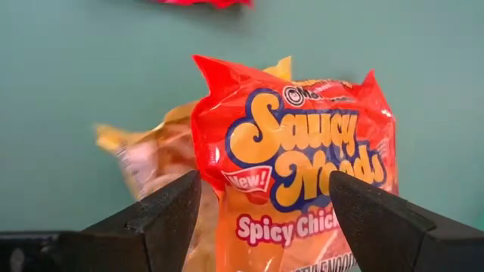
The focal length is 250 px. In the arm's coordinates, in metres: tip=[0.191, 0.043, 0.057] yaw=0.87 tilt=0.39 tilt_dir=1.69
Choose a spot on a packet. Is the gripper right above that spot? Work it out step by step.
Packet: at (283, 131)
Where the gripper would land: (266, 181)
Gap right in the picture ≈ 0.005 m
Gap up in the picture ≈ 0.022 m
Picture right, in the arm's axes = (cos(yaw), sin(yaw)) = (cos(0.87), sin(0.87)) = (0.645, 0.764)
Picture up, in the arm's axes = (-sin(yaw), cos(yaw)) = (-0.764, 0.645)
Move = gap right * picture right + gap up * picture up = 0.005 * (0.645, 0.764) + 0.022 * (-0.764, 0.645) = (-0.014, 0.018) m
Goal = tip + move = (0.191, 0.043) + (-0.014, 0.018) = (0.177, 0.061) m
Length of the move = sqrt((-0.014)^2 + 0.018^2) = 0.023 m
Lined up (within 0.02 m)? 0.023 >= 0.02, so no
